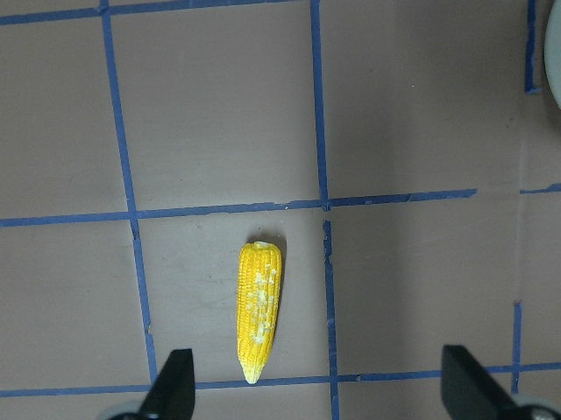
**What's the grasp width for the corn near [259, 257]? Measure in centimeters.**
4.7

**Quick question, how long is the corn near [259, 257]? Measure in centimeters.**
17.7

